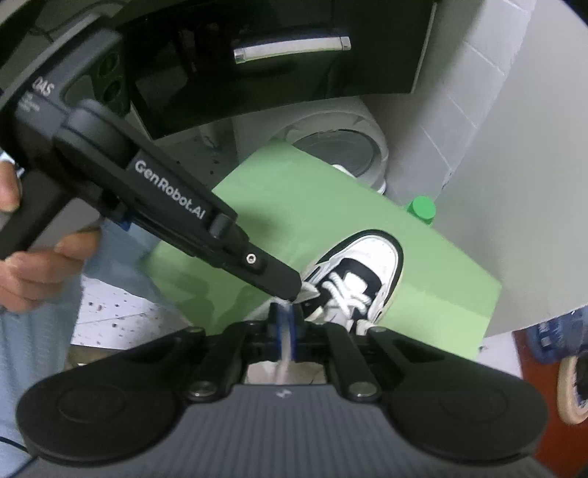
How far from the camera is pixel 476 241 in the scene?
36.4 cm

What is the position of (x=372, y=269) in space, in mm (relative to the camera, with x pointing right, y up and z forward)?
(88, -25, 258)

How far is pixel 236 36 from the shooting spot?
253 millimetres

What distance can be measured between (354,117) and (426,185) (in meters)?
0.192

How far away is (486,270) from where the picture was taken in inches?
13.66

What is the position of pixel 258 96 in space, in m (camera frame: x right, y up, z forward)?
(-0.035, 0.211, 0.349)

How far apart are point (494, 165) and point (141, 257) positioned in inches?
20.86

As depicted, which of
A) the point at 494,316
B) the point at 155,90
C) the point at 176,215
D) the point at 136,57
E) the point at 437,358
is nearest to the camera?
the point at 437,358

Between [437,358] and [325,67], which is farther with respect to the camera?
[325,67]

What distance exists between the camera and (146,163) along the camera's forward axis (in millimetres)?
86

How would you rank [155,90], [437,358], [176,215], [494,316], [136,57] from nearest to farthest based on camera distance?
[437,358]
[176,215]
[136,57]
[155,90]
[494,316]

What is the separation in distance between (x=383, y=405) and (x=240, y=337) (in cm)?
5.1

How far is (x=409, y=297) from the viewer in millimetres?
320

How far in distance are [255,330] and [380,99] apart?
1.980 feet

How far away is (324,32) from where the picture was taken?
26.5 centimetres

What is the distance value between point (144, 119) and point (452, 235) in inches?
21.37

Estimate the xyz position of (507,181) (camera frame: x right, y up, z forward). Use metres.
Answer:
(0.303, 0.084, 0.268)

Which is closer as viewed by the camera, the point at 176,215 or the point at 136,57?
the point at 176,215

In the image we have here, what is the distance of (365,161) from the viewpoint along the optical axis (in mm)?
563

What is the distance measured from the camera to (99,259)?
304 mm

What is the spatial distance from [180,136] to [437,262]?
0.880 m

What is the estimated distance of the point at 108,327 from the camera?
0.649 meters

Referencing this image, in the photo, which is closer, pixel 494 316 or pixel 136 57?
pixel 136 57
